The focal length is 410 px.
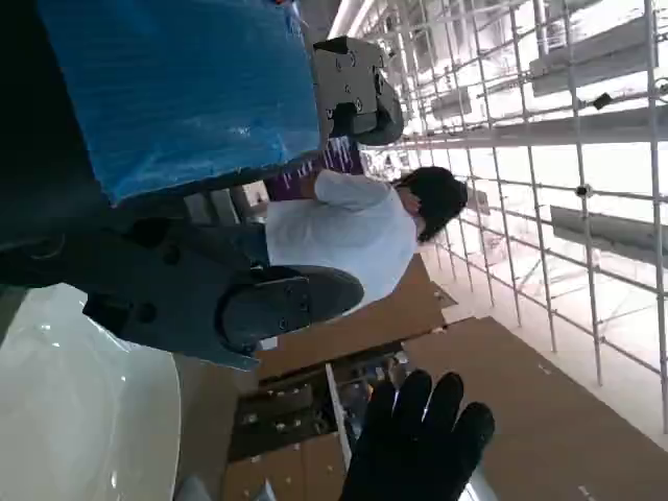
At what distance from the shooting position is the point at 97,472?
1.183 ft

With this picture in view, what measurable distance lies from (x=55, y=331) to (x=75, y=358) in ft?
0.116

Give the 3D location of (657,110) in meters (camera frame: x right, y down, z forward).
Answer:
(1.680, -0.741, 2.099)

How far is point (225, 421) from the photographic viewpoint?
3.030m

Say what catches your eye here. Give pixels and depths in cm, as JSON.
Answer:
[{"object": "plate", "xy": [74, 406], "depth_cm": 35.5}]

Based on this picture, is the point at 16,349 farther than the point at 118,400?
No

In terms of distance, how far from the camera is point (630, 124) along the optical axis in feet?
7.421

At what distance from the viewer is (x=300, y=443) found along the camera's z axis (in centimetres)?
302.9

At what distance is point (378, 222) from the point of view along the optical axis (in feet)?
3.679

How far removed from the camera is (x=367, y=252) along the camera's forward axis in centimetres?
113.2

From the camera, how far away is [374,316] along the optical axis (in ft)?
13.874

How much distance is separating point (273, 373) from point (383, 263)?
322.7cm

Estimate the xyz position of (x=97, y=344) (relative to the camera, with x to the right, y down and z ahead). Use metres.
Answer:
(-0.237, 0.093, 0.410)

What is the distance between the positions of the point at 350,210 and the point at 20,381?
34.88 inches

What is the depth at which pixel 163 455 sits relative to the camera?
0.404 m

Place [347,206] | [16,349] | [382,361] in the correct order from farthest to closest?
[382,361] > [347,206] > [16,349]

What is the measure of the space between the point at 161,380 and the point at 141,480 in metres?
0.100

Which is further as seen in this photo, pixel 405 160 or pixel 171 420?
pixel 405 160
